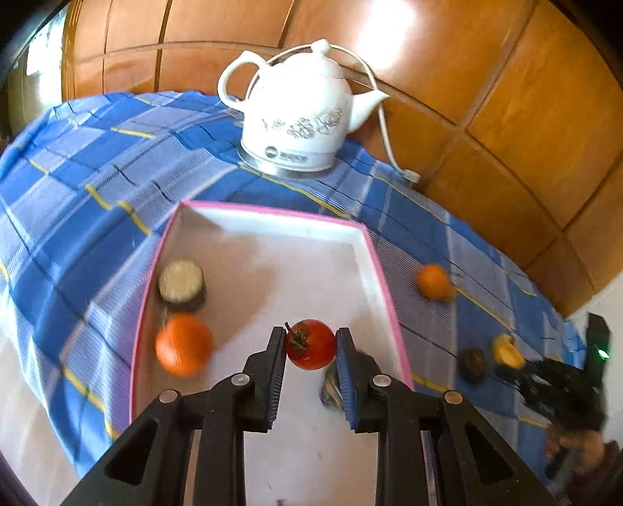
<question>Which is closer to where the photo was taken from, the tomato at pixel (x=310, y=344) or the pink-rimmed tray at pixel (x=272, y=218)?</question>
<answer>tomato</answer>
<question>What's the z-distance of the spot at pixel (x=132, y=385) from the camera? Measure in cm. Digits only.</question>
<answer>10.0</answer>
<question>Is the spot at pixel (x=398, y=355) in excess of 30 cm from the lens? Write 1 for yes and 0 for no.</question>
<answer>0</answer>
<question>What distance separates the spot at pixel (x=280, y=132) from the tomato at pixel (x=310, y=344)? Measure in cm. Digits only.</question>
<answer>25.7</answer>
<question>I'm wondering how far the spot at pixel (x=161, y=318) is from the pink-rimmed tray at pixel (x=272, y=218). Measure in cm. Digits only.</question>
<answer>13.5</answer>
